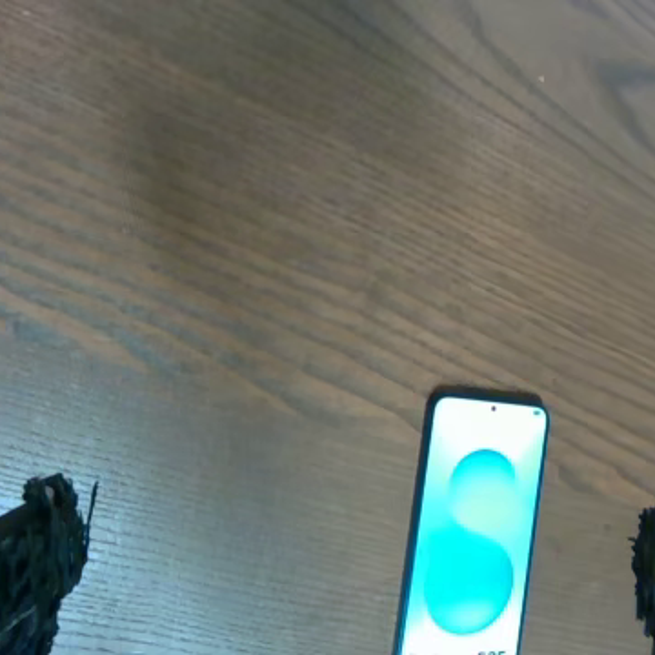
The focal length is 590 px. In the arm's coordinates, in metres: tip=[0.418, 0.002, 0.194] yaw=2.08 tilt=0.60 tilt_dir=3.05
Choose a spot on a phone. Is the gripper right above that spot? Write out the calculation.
Phone: at (486, 426)
Going straight down, the gripper lands at: (204, 410)
Offset right in the image ≈ 0.149 m
Offset up in the image ≈ -0.011 m
Image right, in the arm's axes = (cos(yaw), sin(yaw)) = (cos(2.08), sin(2.08)) = (-0.487, 0.873)
Image up, in the arm's axes = (-sin(yaw), cos(yaw)) = (-0.873, -0.487)
Move = offset right × image right + offset up × image up = 0.149 × (-0.487, 0.873) + (-0.011) × (-0.873, -0.487) = (-0.063, 0.135) m
New position = tip + move = (0.418, 0.002) + (-0.063, 0.135) = (0.355, 0.137) m
Length of the move = √((-0.063)² + 0.135²) = 0.149 m
Lined up (within 0.02 m)? 0.149 ≥ 0.02, so no
